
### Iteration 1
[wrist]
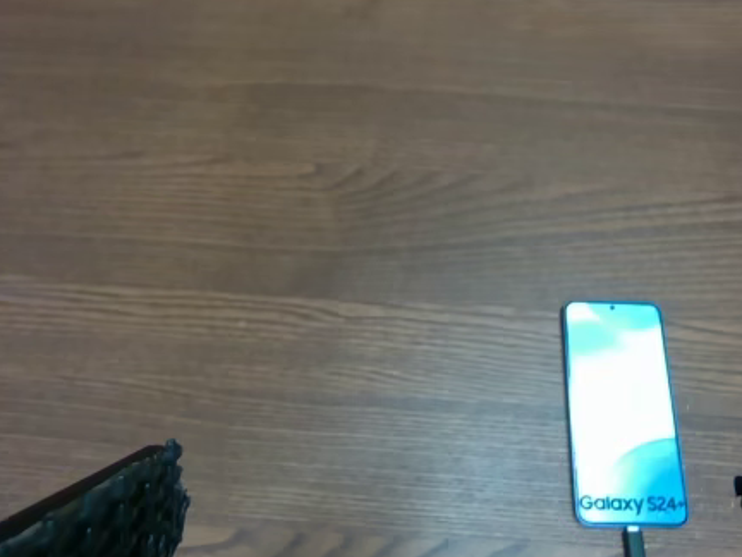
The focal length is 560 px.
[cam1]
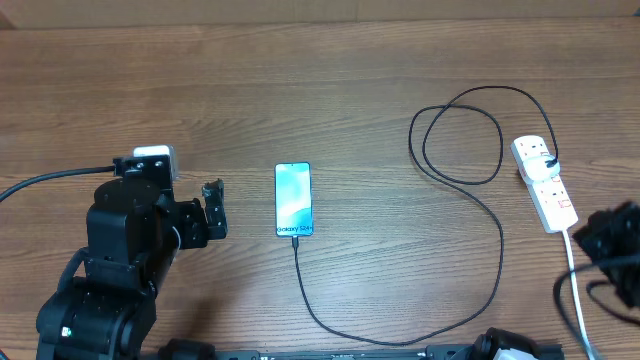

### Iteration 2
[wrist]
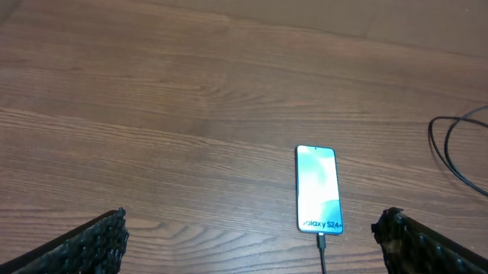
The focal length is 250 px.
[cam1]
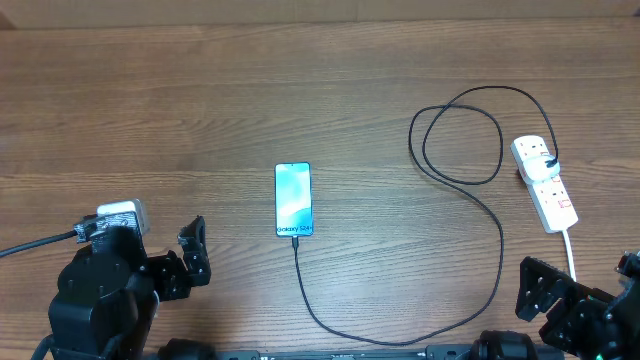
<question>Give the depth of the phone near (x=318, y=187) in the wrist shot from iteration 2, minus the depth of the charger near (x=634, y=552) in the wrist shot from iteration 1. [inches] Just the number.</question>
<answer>3.1</answer>
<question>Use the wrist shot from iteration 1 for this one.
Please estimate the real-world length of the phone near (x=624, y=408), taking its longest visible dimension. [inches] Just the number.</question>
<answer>6.1</answer>
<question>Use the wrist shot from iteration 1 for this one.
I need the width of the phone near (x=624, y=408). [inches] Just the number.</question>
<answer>3.0</answer>
